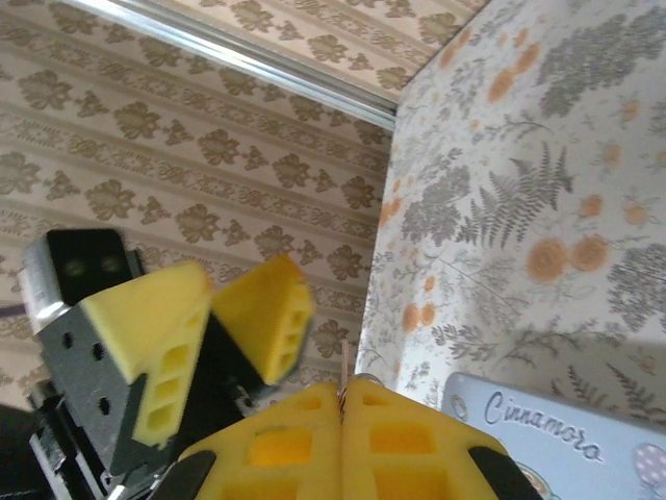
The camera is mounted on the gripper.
farther from camera: the surface at (76, 214) than the tin at pixel (562, 438)?
A) Yes B) No
A) Yes

farther from camera: the surface at (418, 313) than the surface at (302, 160)?
A) Yes B) No
B) No

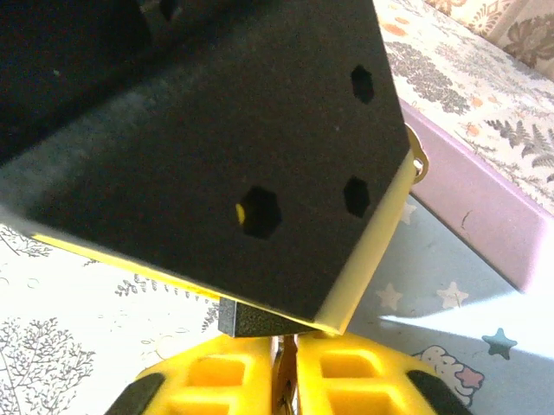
farther from camera: the surface at (57, 339) than the surface at (155, 369)?
A) Yes B) No
A) Yes

farther from camera: the surface at (464, 35) than the padlock at pixel (253, 318)?
A) No B) Yes
B) Yes

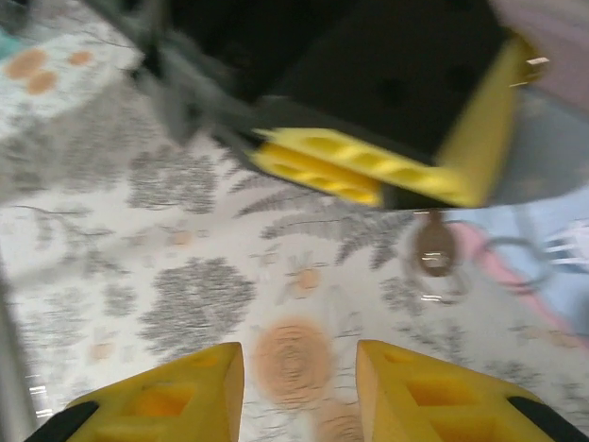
farther from camera: the surface at (360, 97) than the surface at (94, 340)?
A) No B) Yes
A) No

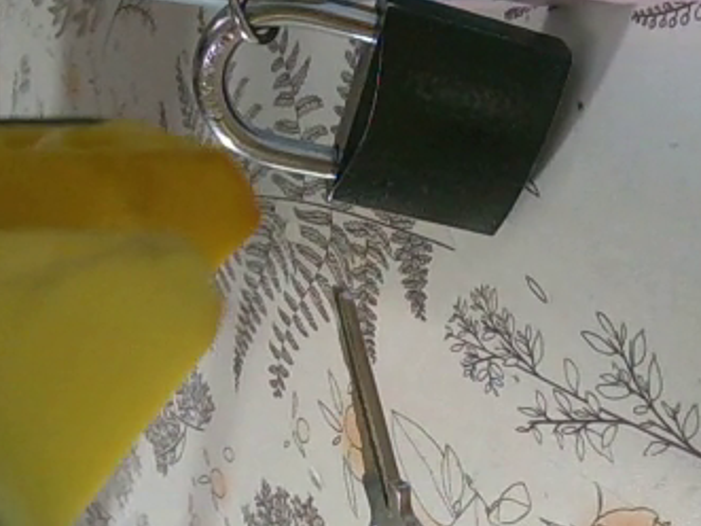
farther from camera: the small black padlock at pixel (450, 111) than the surface at (119, 100)?
A) No B) Yes
A) No

